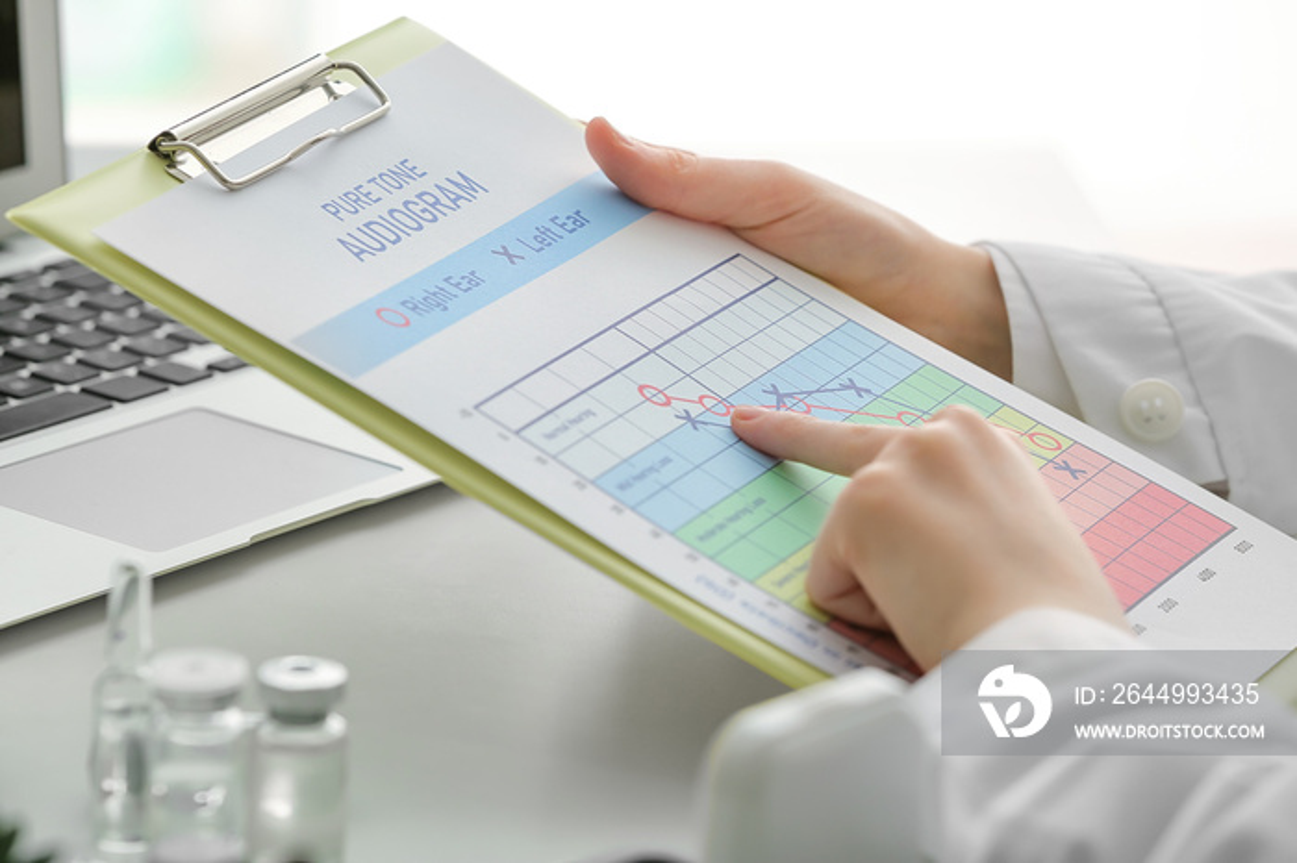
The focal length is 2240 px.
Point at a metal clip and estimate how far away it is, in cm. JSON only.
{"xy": [256, 123], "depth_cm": 87.8}
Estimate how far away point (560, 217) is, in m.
0.900
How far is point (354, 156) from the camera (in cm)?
88.2
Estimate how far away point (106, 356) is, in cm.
101.4
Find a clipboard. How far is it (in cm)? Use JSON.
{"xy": [286, 363], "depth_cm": 78.5}
